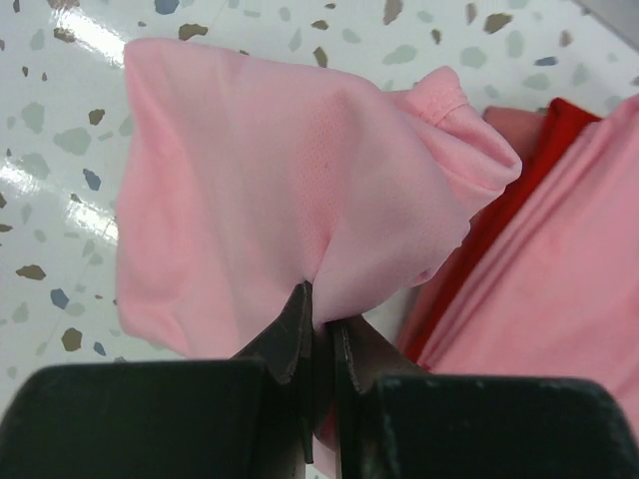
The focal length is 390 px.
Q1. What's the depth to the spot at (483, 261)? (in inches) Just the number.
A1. 9.4

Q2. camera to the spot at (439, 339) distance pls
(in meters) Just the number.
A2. 0.245

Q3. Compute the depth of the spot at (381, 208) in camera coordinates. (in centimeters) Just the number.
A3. 11.4

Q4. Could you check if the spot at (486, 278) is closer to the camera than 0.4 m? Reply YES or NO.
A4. YES.

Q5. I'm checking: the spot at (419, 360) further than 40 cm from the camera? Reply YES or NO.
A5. NO.

